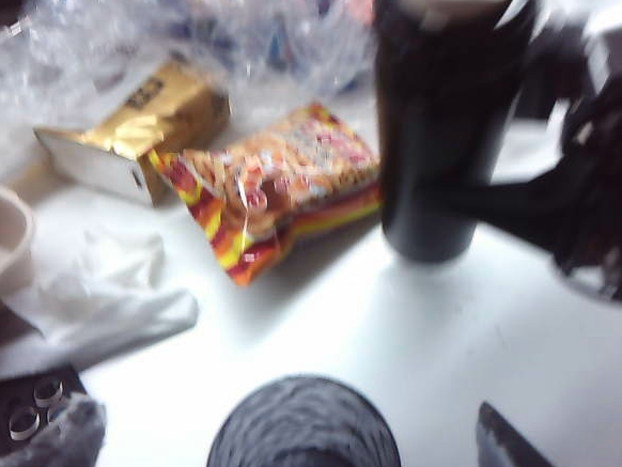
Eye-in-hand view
[request] Is the gold box at (141, 119) farther from the camera than the spot at (269, 187), or is it the other way around?
[reply] The gold box is the more distant one.
[request] What's the range from the camera to the spot at (446, 107) in cm?
[reply] It's 20.3 centimeters away.
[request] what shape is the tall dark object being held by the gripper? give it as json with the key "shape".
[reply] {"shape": "cylinder"}
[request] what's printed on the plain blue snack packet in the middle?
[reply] the packet in the middle isn't plain blue, it's a patterned one in red, yellow and orange.
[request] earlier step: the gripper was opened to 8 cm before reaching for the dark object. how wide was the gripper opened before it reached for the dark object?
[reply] it was opened to 8 cm.
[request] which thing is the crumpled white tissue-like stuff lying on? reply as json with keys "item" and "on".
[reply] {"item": "crumpled white tissue-like stuff", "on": "white table surface"}
